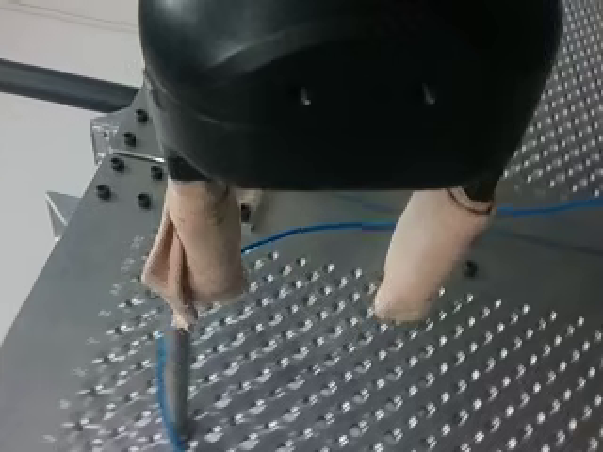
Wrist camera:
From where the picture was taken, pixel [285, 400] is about 33 cm away.
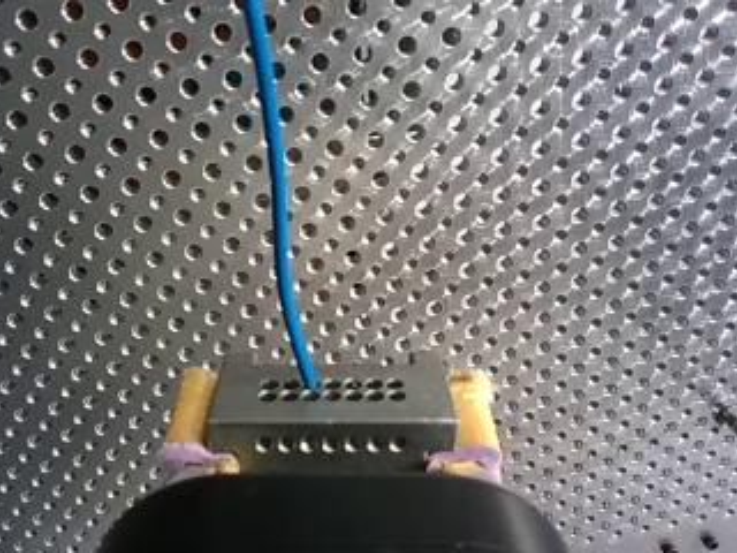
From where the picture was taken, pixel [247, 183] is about 34 cm away.
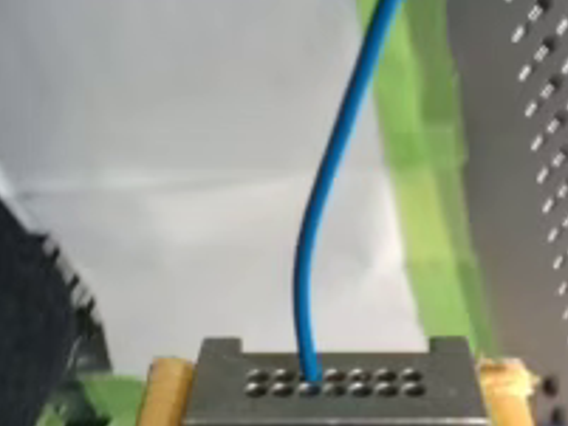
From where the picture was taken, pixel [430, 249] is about 49 cm away.
